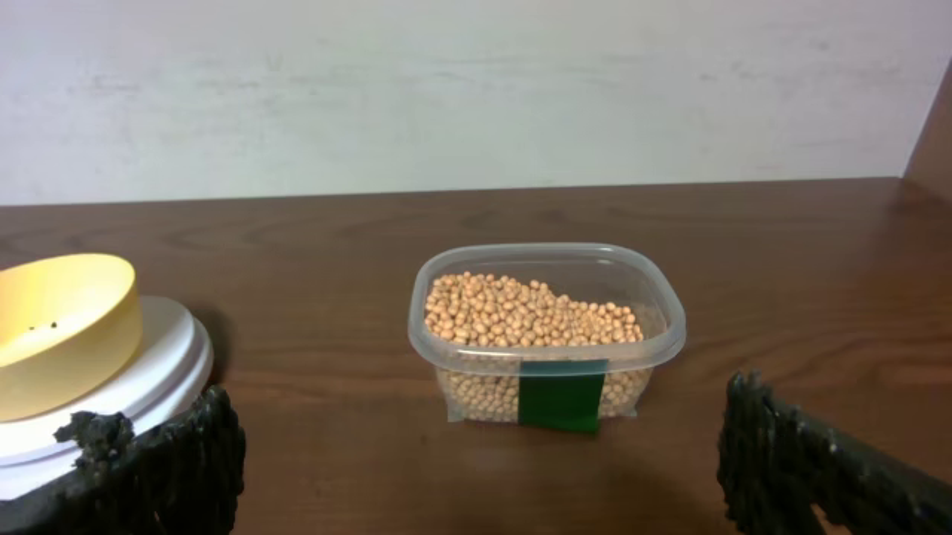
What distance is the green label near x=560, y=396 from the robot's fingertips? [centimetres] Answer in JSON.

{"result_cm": 18.2}

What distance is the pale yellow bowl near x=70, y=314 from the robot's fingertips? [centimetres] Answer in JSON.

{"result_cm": 35.2}

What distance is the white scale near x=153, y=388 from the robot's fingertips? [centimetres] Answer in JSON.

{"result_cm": 26.9}

